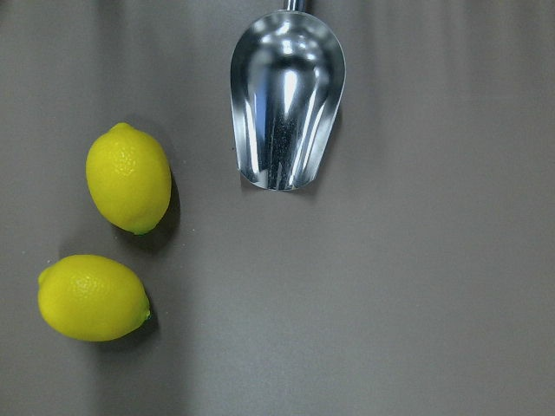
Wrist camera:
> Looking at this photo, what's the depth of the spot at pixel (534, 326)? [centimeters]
approx. 38.6 cm
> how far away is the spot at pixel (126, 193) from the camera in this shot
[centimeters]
approx. 31.2 cm
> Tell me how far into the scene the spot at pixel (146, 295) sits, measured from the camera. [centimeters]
approx. 37.4 cm
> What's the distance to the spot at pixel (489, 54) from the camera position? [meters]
approx. 0.382 m
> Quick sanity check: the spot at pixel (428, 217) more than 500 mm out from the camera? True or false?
false
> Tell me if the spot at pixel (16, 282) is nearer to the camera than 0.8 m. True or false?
true
